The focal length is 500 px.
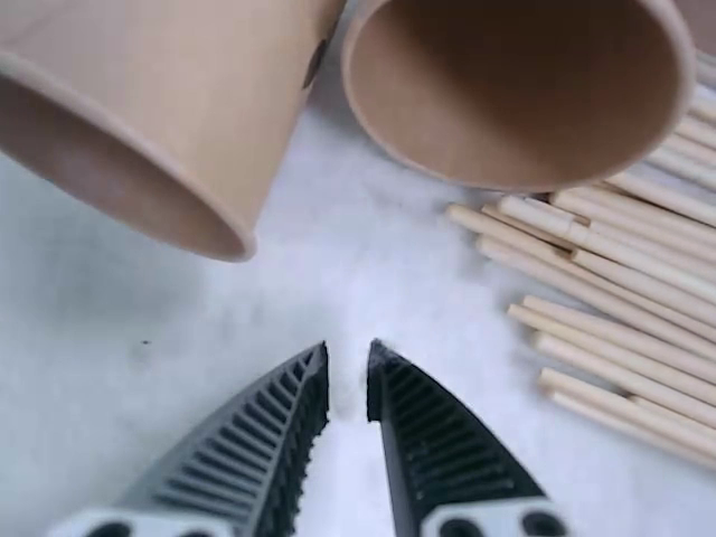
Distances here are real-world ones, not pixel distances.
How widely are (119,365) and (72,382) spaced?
12mm

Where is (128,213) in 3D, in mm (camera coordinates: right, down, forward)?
(-56, -14, 123)

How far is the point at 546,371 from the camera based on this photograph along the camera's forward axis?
0.136m

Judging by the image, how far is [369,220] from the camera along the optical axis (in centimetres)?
14.4

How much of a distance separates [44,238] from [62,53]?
87mm

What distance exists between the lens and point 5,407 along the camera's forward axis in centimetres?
13.1

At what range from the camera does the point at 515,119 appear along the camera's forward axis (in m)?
0.136

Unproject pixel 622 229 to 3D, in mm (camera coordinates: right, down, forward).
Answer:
(74, -11, 142)

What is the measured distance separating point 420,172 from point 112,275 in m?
0.091

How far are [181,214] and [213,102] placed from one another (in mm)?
43

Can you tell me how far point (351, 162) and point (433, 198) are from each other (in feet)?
0.085

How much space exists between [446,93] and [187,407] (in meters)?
0.110

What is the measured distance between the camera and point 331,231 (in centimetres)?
14.3

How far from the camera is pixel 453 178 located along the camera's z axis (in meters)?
0.140

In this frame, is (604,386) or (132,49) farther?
(604,386)

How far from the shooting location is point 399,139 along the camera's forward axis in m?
0.135

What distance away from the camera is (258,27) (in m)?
0.091

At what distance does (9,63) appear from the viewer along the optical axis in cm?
6.5

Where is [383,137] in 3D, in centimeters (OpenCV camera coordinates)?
(0.6, -3.4, 13.2)

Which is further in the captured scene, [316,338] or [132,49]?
[316,338]
